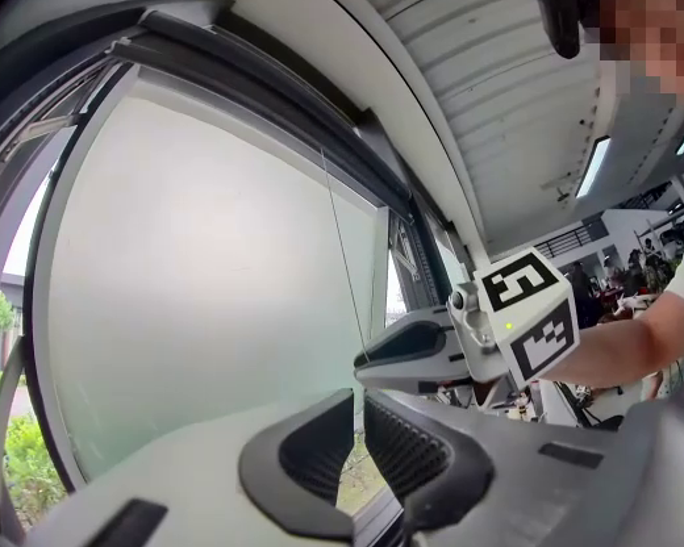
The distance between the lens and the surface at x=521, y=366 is 9.5 cm.
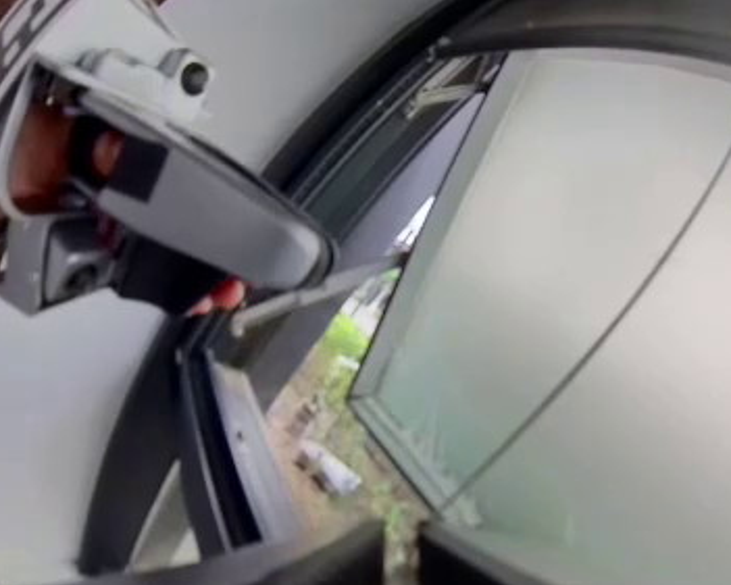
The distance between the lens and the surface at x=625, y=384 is 27.0 cm.
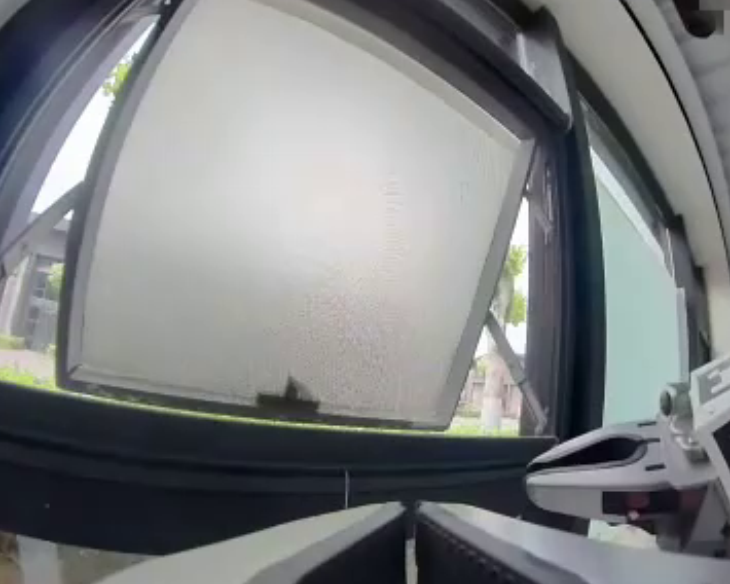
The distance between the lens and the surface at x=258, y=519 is 22.8 cm.
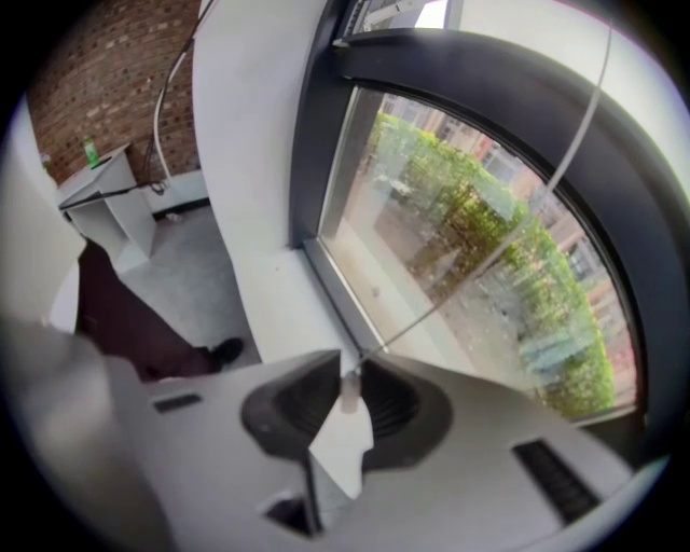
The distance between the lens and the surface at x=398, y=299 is 54.0 cm.
